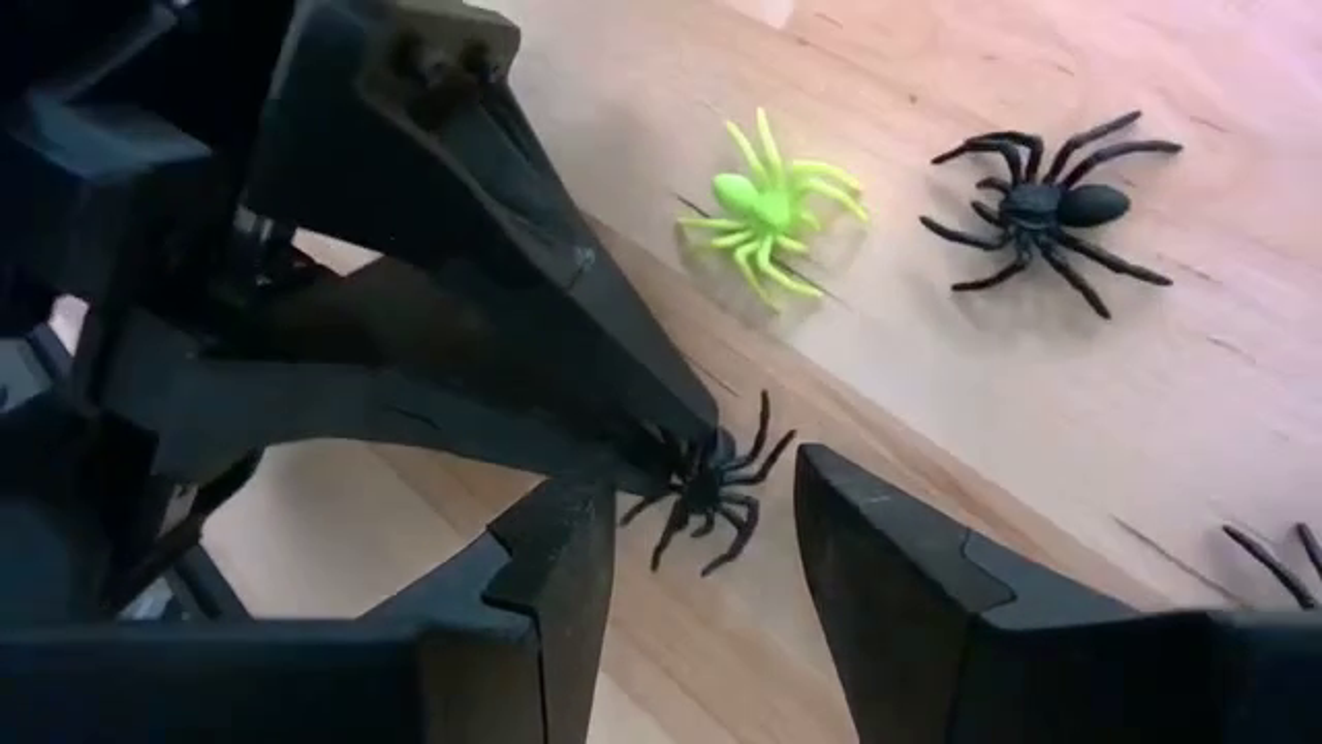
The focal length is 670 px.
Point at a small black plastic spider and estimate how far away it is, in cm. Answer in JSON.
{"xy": [1287, 577], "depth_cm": 8.1}
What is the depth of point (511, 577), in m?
0.064
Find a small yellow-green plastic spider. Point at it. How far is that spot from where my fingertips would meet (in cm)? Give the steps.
Where the fingertips would meet: pixel (722, 483), depth: about 10.9 cm
Small yellow-green plastic spider: pixel (769, 218), depth: about 11.2 cm
Ahead = object depth - fingertip depth = 11.2 - 10.9 = 0.3 cm
Right of the fingertips: about 0.8 cm
Down from the fingertips: about -4.4 cm
Straight-line distance = sqrt(ahead^2 + right^2 + down^2) = sqrt(0.3^2 + 0.8^2 + (-4.4)^2) = 4.5 cm
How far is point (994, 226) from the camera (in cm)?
10.0
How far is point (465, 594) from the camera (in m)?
0.061
